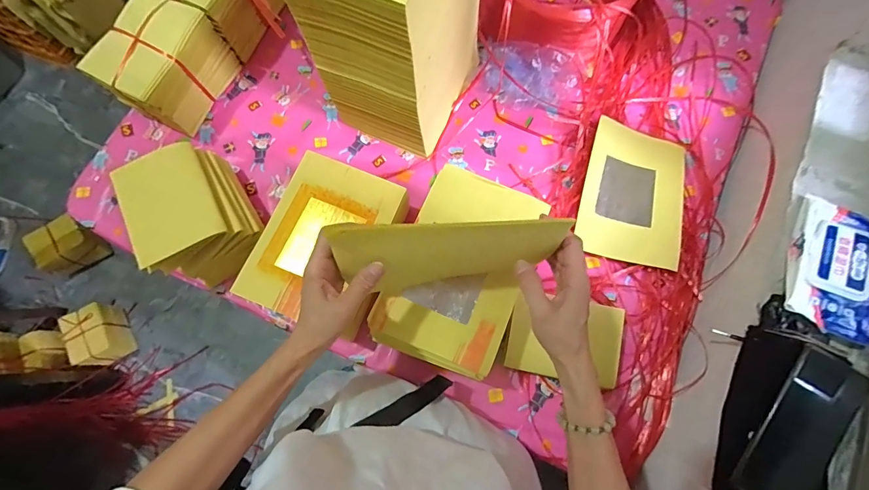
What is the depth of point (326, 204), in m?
0.55
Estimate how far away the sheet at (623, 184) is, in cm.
64.3
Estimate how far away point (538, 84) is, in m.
0.66
